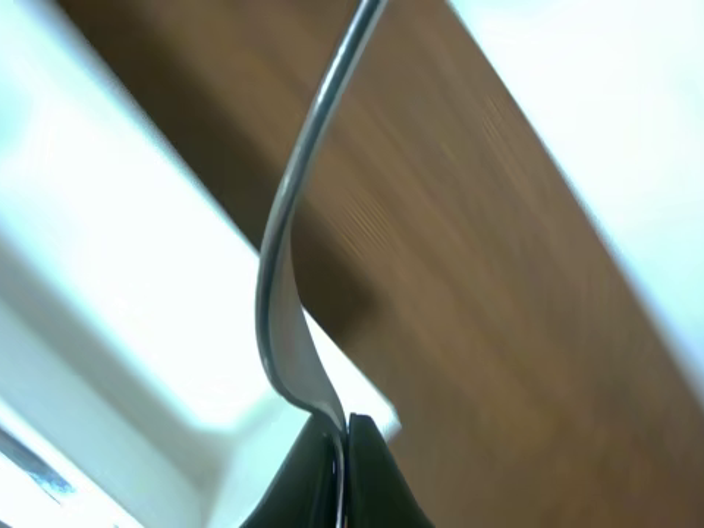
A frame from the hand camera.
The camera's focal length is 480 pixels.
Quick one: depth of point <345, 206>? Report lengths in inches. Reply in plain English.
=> From the viewpoint of this photo, point <345, 206> is 11 in away.
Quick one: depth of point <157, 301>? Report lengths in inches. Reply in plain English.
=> From the viewpoint of this photo, point <157, 301> is 10 in away.
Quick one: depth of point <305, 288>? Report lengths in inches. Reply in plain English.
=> From the viewpoint of this photo, point <305, 288> is 11 in away.
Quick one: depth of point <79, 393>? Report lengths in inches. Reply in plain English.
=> From the viewpoint of this photo, point <79, 393> is 9 in away.
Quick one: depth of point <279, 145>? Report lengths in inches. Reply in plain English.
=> From the viewpoint of this photo, point <279, 145> is 10 in away.
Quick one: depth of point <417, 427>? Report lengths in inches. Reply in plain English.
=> From the viewpoint of this photo, point <417, 427> is 11 in away.
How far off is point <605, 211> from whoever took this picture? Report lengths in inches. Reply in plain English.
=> Measured from the camera, point <605, 211> is 13 in away.
